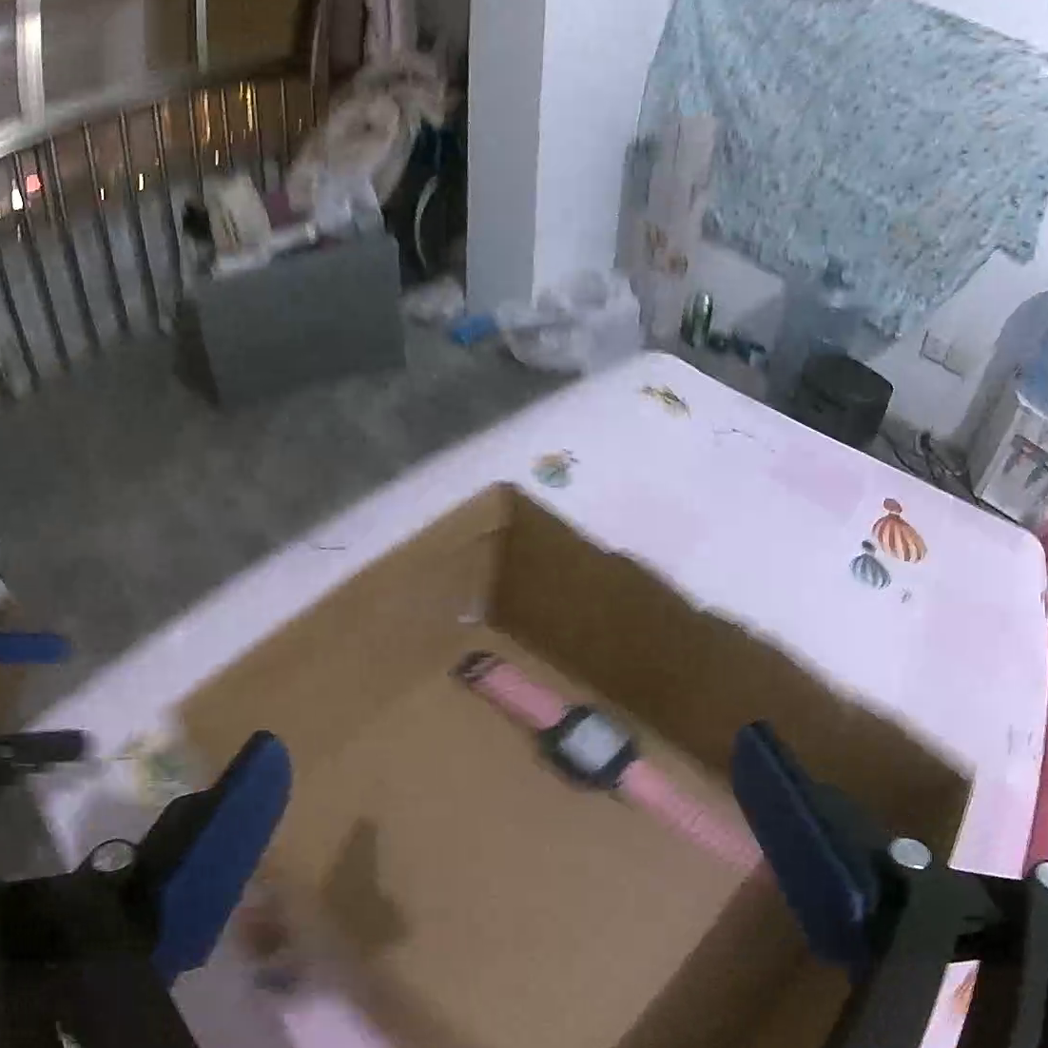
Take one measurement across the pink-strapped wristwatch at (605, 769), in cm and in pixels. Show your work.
Physical size ≈ 3.9 cm
Endpoints: (591, 788), (632, 737)
Apparent size = √((632 − 591)² + (788 − 737)²) = 65 px
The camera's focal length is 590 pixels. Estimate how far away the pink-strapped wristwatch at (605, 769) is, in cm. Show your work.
Depth = focal length × physical size ÷ apparent size = 590 × 3.9 ÷ 65 = 35.4 cm
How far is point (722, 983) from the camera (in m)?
0.245
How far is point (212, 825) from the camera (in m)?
0.079
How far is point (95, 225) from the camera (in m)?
1.462
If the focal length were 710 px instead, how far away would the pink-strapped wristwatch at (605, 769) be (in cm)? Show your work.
Depth = focal length × physical size ÷ apparent size = 710 × 3.9 ÷ 65 = 42.6 cm
